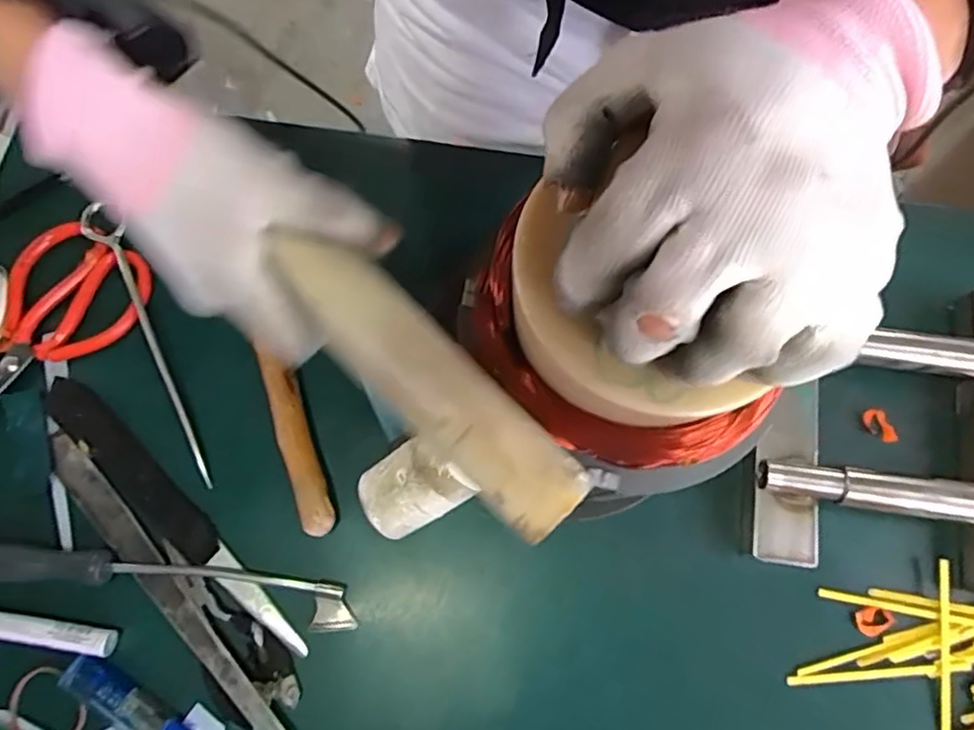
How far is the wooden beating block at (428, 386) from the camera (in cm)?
25.3
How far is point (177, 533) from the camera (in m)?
0.398
